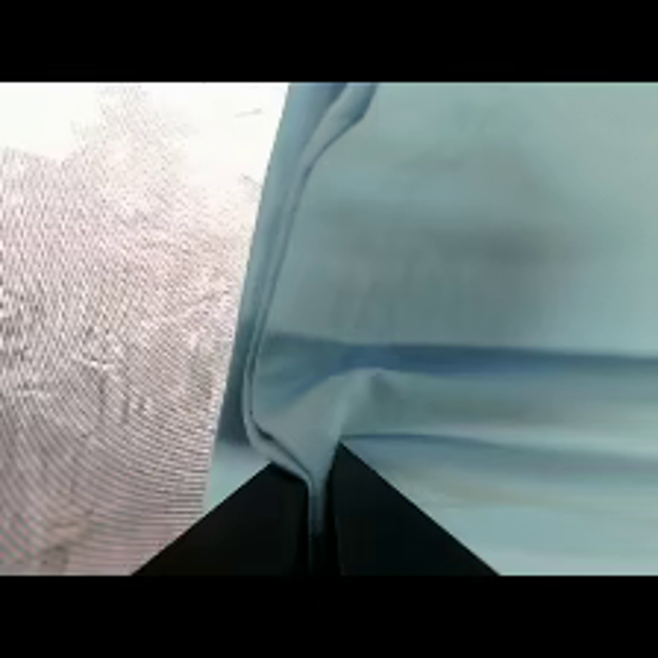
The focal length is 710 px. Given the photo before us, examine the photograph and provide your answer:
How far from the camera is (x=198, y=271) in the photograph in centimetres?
16.1

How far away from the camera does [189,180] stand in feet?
0.496

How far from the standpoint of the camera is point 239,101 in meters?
0.144

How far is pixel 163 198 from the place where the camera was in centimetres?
15.2

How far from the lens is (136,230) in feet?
0.509

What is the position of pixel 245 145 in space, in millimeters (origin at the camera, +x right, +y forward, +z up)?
(-13, 149, 41)

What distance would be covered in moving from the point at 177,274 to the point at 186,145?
29 mm

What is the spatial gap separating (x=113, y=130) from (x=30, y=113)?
16 mm

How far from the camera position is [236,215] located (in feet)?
0.513

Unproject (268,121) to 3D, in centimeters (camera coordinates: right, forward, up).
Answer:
(-0.8, 14.7, 4.5)

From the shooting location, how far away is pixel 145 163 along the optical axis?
5.83 inches

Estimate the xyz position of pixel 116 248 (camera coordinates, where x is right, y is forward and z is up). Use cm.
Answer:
(-4.2, 15.6, 2.0)

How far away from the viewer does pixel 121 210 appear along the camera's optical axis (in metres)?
0.152

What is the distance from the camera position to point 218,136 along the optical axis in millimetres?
147

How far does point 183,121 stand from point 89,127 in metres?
0.019
